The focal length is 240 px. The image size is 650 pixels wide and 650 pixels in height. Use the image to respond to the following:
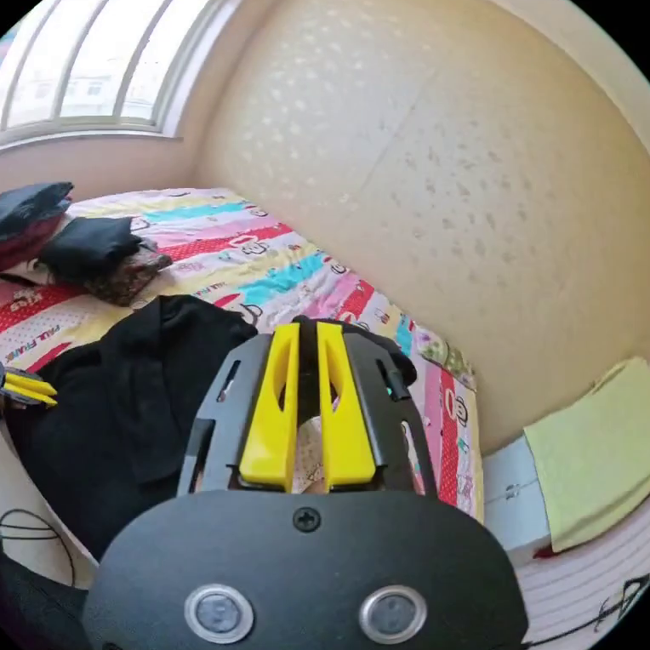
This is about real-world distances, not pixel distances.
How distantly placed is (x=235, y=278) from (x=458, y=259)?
1.39 m

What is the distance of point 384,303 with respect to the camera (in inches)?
64.05

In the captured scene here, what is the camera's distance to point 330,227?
1.65m

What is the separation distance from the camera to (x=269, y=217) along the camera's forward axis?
1702mm

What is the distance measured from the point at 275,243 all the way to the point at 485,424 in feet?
7.63

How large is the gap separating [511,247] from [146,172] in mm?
2701

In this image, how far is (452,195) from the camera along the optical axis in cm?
128.5

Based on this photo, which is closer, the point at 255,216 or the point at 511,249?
the point at 511,249

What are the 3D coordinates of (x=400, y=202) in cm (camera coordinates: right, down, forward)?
(50.1, -79.7, 142.1)

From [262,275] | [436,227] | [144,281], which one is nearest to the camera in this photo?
[144,281]

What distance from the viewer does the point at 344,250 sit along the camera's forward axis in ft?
5.55

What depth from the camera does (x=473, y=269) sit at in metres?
1.43

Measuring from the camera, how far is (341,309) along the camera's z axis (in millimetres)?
1306

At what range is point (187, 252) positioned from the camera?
946 millimetres

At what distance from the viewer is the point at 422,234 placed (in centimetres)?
145.9

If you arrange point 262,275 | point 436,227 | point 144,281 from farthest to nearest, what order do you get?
1. point 436,227
2. point 262,275
3. point 144,281

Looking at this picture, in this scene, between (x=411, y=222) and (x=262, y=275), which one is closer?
(x=262, y=275)

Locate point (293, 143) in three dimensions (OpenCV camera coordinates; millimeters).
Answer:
(-207, -1321, 1444)

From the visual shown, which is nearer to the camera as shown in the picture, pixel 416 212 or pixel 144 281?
pixel 144 281

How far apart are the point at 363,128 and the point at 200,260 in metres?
1.33

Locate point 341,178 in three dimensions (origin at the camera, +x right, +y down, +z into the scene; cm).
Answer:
(12.7, -100.2, 146.9)

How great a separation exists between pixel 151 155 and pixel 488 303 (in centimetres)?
272.6

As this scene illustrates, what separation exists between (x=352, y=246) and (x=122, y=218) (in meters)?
1.40
